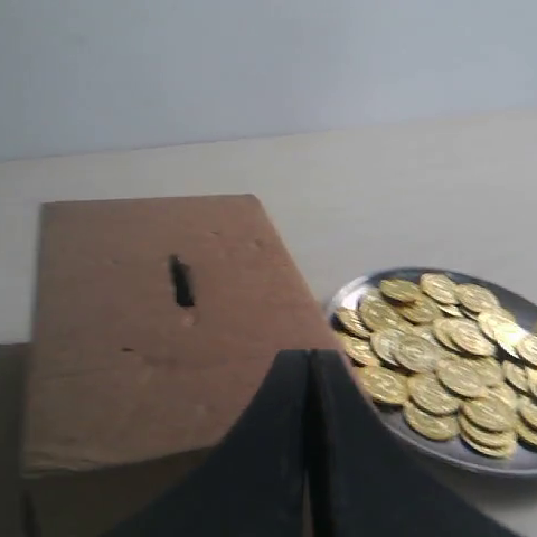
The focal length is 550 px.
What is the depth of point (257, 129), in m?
0.735
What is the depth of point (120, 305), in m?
0.261
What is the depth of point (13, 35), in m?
0.545
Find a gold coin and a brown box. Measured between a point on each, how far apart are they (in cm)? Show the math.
Gold coin: pixel (435, 427), depth: about 35.2 cm
Brown box: pixel (142, 379), depth: about 22.4 cm
Difference across the image: about 16.1 cm
Depth difference = 35.2 - 22.4 = 12.8 cm
Distance = sqrt(difference across the image^2 + depth difference^2) = sqrt(16.1^2 + 12.8^2) = 20.6 cm
